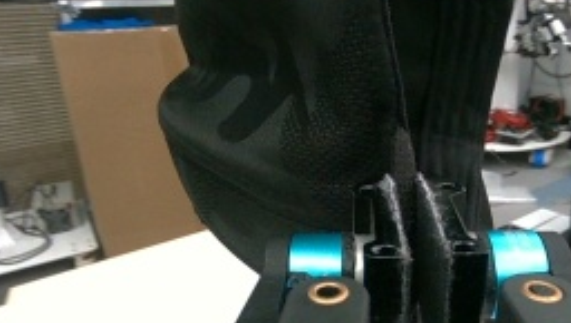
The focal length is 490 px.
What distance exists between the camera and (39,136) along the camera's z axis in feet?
6.952

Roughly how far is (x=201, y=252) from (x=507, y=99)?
286.0 cm

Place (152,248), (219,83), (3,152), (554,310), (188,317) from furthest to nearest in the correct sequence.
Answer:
(3,152)
(152,248)
(188,317)
(219,83)
(554,310)

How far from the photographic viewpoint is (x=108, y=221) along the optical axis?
1.810 m

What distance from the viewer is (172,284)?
0.559 meters

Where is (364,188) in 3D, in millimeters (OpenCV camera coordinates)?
(20, 7, 120)

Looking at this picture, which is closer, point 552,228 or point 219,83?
point 219,83

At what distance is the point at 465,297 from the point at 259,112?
0.324ft

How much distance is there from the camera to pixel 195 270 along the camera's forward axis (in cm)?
58.3

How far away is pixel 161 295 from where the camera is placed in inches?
21.16

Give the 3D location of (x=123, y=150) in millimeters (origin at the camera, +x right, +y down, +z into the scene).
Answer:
(-543, -34, 1757)

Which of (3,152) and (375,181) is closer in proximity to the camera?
(375,181)

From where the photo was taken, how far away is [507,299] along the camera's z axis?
66 mm

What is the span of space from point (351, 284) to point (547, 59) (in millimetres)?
3641

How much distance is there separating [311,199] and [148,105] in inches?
65.64

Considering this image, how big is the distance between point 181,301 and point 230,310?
6.0 cm

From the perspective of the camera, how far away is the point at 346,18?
0.374ft

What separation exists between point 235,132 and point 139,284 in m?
0.452

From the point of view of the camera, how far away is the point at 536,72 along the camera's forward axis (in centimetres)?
324.3

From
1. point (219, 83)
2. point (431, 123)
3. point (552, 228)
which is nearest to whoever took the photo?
point (431, 123)

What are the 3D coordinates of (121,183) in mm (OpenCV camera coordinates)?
(-561, 82, 1784)

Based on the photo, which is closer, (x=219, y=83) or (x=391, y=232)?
(x=391, y=232)

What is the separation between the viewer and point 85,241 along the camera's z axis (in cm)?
184.8
